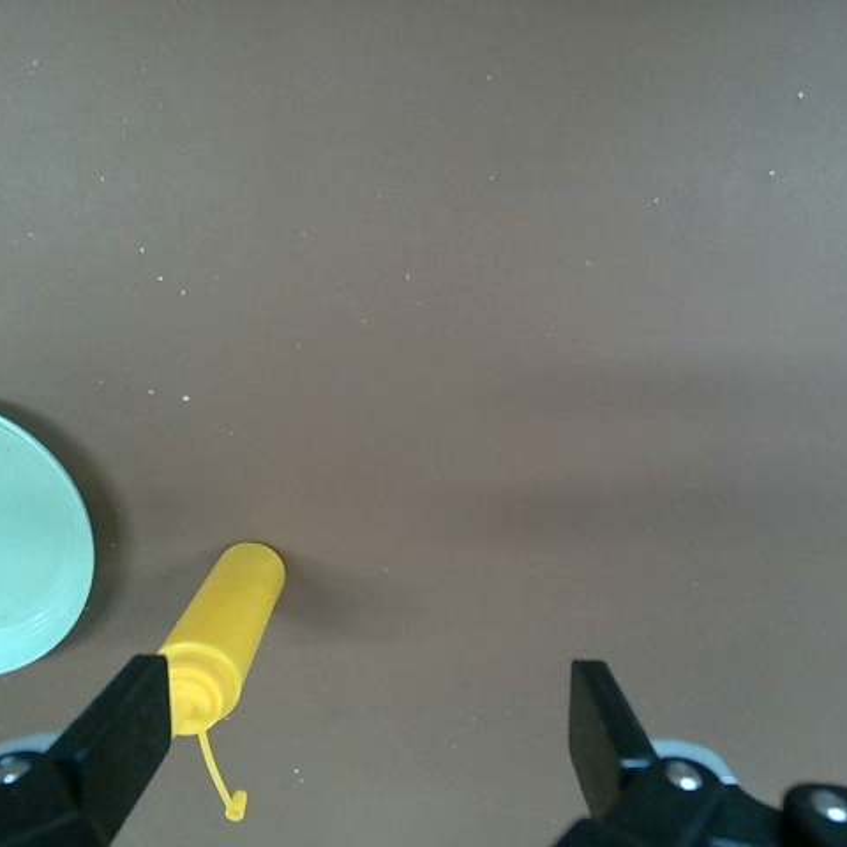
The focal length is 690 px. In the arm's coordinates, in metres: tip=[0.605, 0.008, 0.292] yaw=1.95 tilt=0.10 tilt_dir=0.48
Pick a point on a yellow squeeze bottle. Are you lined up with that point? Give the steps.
Yellow squeeze bottle: pixel (210, 648)
Spot straight below the gripper: (395, 425)
Error right in the picture ≈ -0.094 m
Error up in the picture ≈ -0.090 m
Picture right, in the arm's axes = (cos(yaw), sin(yaw)) = (cos(1.95), sin(1.95)) = (-0.370, 0.929)
Picture up, in the arm's axes = (-sin(yaw), cos(yaw)) = (-0.929, -0.370)
Move = error right · picture right + error up · picture up = -0.094 · (-0.370, 0.929) + (-0.090) · (-0.929, -0.370) = (0.118, -0.054) m
Goal = tip + move = (0.605, 0.008) + (0.118, -0.054) = (0.723, -0.046) m
Distance to move = √(0.118² + (-0.054)²) = 0.130 m
Lined up (within 0.02 m)? 0.130 ≥ 0.02, so no
